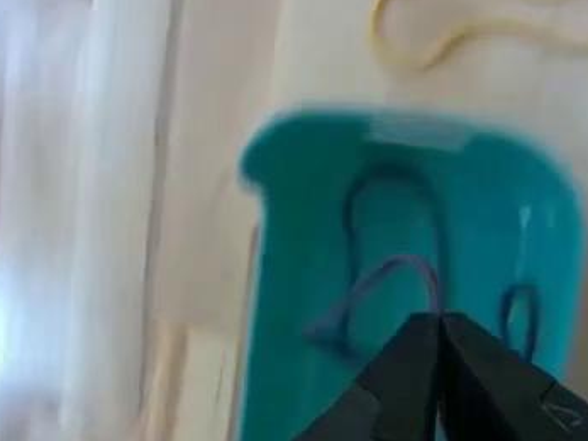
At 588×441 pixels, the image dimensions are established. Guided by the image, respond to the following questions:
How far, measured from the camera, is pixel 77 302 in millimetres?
276

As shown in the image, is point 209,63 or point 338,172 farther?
point 209,63

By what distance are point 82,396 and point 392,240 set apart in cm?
17.2

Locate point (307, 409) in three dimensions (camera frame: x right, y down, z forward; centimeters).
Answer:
(0.6, 7.9, 22.9)

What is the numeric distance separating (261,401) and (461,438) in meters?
0.138

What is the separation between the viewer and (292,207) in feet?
0.659

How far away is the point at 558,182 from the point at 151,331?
0.629 ft

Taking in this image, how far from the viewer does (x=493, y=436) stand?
0.215 ft

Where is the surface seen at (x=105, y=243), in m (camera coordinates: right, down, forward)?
(-0.084, 0.011, 0.267)

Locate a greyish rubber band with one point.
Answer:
(380, 284)

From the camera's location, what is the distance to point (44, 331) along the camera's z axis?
0.932 ft

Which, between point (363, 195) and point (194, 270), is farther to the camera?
point (194, 270)

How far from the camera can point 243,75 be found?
23.5 cm

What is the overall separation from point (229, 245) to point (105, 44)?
0.104m

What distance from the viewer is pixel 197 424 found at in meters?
0.256

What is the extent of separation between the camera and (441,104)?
0.672ft

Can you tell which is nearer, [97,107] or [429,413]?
[429,413]

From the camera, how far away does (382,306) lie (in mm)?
216
